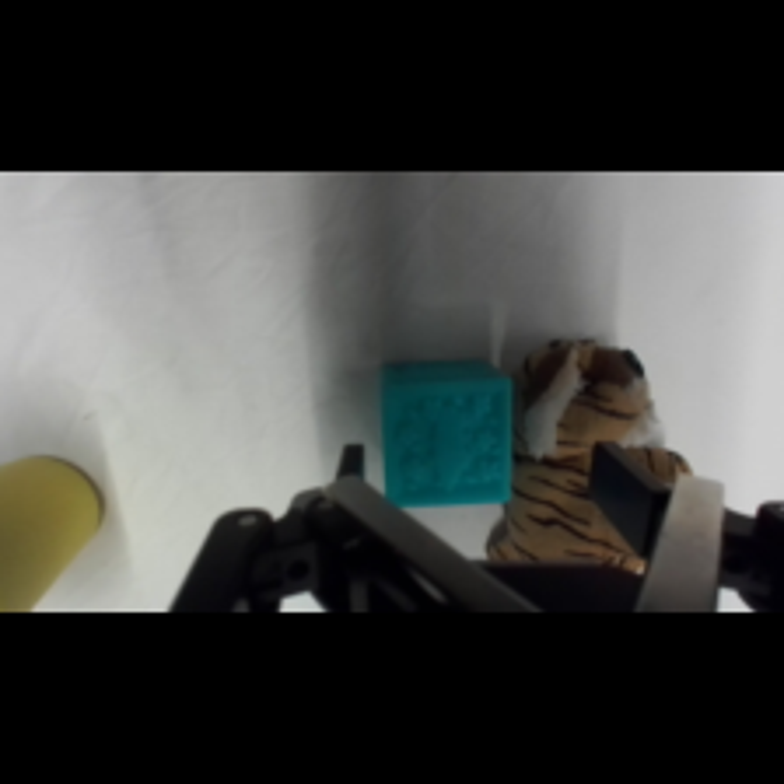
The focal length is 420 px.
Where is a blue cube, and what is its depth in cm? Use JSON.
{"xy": [446, 425], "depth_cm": 17.7}
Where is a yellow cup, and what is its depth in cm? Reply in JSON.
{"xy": [50, 509], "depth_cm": 19.6}
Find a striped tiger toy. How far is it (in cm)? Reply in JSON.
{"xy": [572, 397], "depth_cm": 17.6}
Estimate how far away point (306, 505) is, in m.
0.108
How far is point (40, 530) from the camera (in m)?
0.186
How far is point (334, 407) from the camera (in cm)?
22.1
